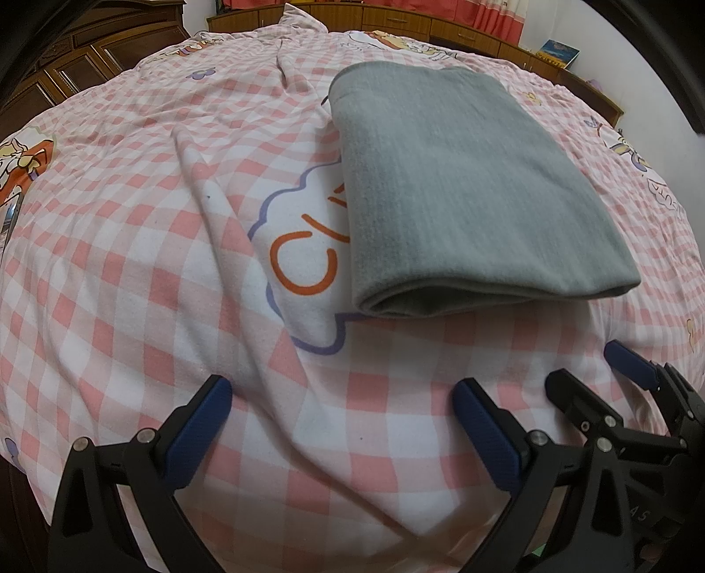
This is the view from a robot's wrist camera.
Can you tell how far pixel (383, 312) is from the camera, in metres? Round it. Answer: About 0.09 m.
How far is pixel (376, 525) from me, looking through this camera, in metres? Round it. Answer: About 0.07 m.
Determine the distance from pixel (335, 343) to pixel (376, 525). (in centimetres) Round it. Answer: About 7 cm.
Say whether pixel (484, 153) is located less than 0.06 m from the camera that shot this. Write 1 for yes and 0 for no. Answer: 0
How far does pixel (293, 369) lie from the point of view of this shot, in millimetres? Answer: About 90 mm.
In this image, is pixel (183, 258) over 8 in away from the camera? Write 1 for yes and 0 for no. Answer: 0
